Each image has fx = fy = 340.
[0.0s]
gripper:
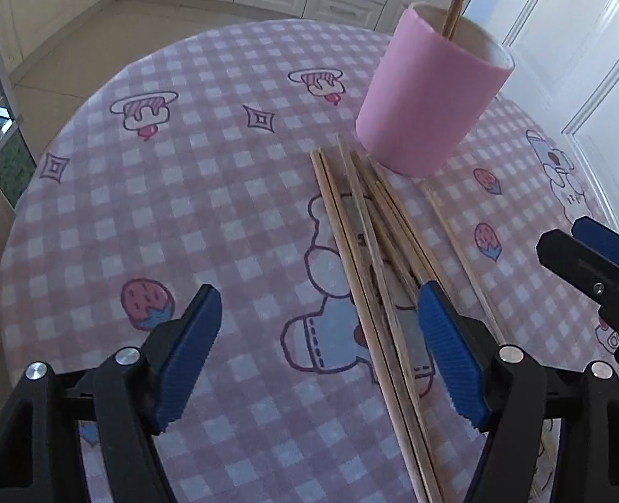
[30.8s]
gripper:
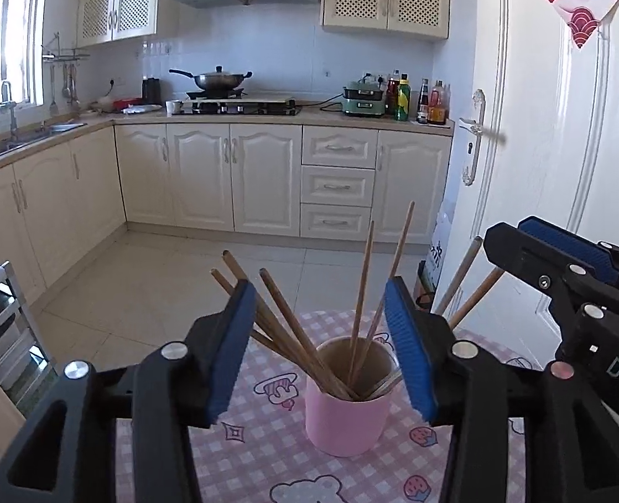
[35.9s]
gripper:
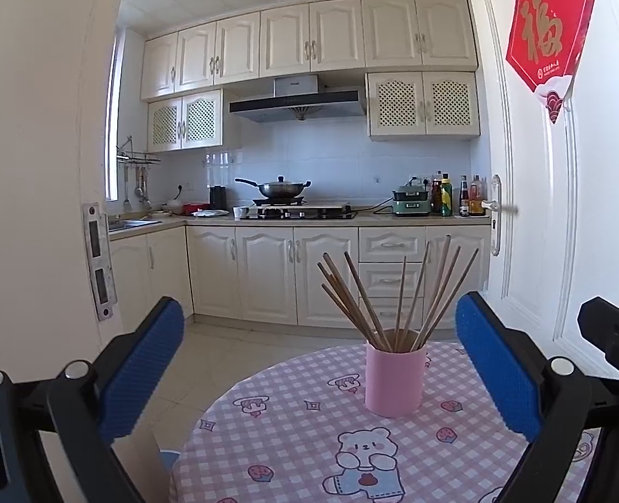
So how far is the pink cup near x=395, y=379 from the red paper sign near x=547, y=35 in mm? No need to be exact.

751 millimetres.

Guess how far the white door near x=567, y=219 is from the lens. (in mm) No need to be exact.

568 millimetres.

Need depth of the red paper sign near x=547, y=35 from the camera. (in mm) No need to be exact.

501 millimetres.

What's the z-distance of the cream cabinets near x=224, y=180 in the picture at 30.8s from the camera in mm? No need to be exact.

1890 millimetres.

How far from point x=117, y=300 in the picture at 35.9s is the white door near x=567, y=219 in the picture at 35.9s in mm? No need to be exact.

816 millimetres.

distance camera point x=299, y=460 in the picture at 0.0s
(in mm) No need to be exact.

143 millimetres.

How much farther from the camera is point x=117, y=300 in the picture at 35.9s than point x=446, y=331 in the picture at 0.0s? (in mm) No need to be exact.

299 millimetres.

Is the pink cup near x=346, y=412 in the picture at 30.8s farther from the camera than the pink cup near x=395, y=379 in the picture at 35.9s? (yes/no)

No.

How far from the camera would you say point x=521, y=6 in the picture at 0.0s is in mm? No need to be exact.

522 millimetres.

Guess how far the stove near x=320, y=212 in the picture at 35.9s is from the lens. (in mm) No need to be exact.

2211 millimetres.

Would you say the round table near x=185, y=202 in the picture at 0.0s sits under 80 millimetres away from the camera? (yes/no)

No.

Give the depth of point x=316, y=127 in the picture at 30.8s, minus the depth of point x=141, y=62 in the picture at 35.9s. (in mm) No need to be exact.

-603 millimetres.

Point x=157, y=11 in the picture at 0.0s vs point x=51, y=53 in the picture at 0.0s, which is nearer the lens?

Point x=51, y=53 in the picture at 0.0s.

